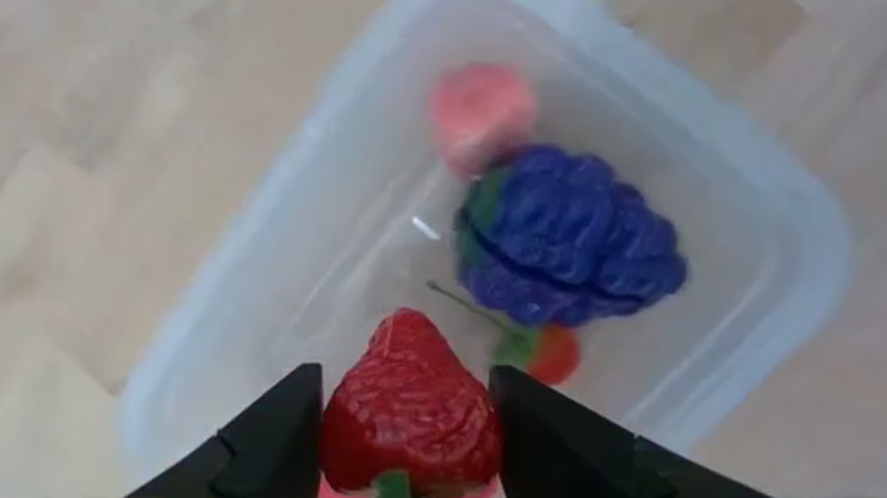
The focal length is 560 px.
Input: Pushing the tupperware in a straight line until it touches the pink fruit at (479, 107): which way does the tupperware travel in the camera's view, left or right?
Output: Right.
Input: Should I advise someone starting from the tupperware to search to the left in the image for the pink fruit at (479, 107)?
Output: No.
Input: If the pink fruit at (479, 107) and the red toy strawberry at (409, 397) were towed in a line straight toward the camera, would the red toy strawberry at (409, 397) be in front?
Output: Yes.
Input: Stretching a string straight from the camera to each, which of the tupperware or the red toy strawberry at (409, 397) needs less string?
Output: The red toy strawberry.
